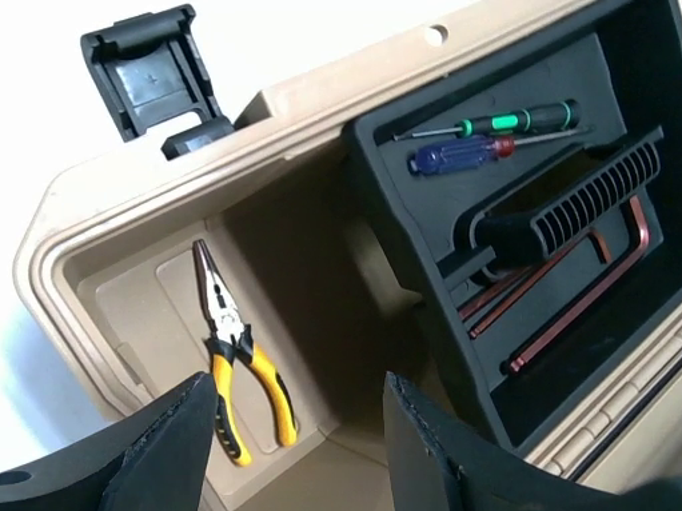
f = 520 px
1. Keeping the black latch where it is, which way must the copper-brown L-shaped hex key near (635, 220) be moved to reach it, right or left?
left
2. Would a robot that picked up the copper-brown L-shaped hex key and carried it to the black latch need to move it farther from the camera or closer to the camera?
closer
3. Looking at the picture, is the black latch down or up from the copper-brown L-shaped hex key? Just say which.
up
